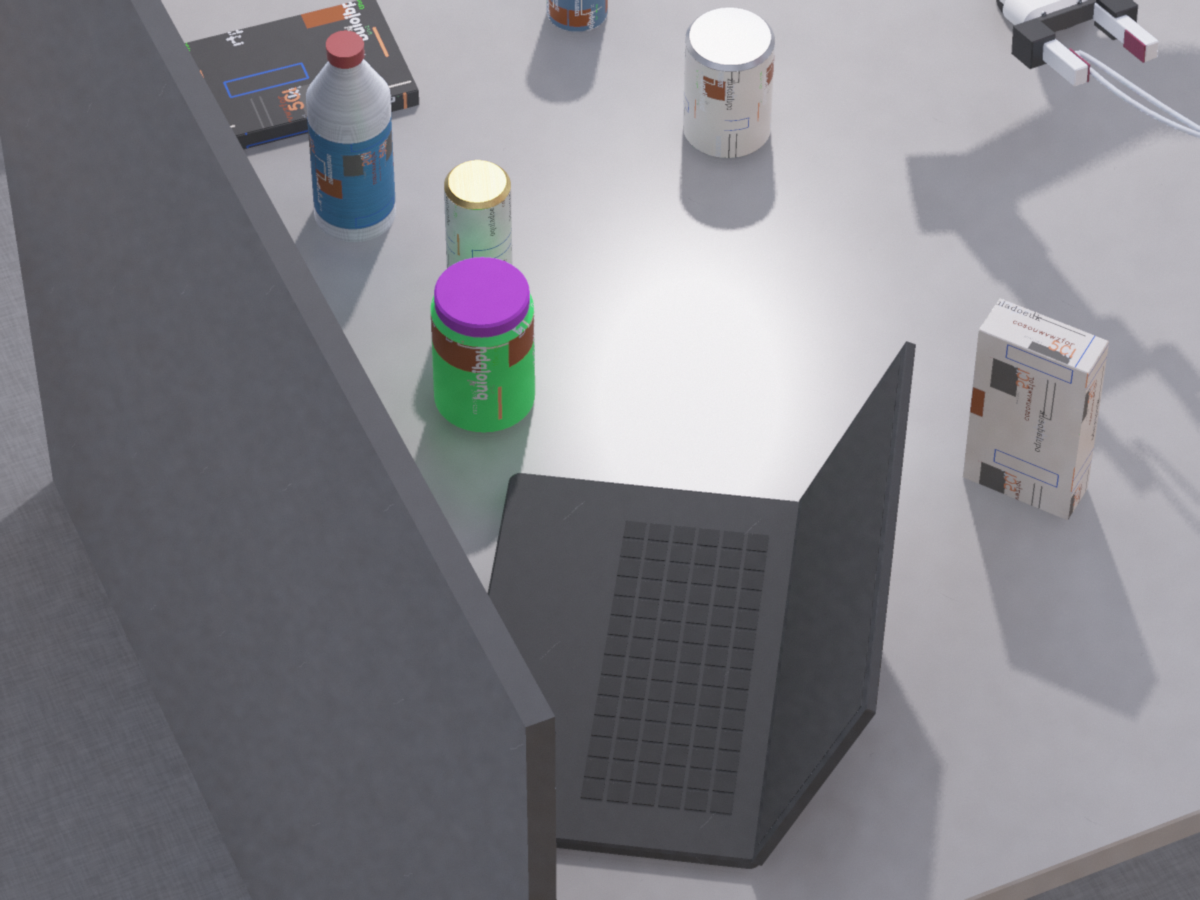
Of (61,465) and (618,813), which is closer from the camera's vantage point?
(618,813)

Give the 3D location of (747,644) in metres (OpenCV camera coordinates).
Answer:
(0.111, 0.146, 3.122)

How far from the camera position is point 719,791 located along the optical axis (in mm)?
3036

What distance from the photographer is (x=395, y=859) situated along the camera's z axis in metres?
3.09

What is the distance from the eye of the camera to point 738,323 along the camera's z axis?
334.9cm

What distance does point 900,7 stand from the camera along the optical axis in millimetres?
3587

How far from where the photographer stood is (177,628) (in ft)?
12.07

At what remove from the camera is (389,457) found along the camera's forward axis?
271.4cm

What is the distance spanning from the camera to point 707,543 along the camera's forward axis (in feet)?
10.45

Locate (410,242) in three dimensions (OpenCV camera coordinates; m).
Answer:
(-0.156, -0.170, 3.406)

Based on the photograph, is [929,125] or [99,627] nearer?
[929,125]

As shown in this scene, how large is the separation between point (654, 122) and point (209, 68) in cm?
37.9

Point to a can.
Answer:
(728,83)

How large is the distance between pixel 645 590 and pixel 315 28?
2.186 feet

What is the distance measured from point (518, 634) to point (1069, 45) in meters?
0.80

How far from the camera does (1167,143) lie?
3482 millimetres

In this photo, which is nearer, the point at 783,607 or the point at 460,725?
the point at 460,725

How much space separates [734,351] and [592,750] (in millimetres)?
420
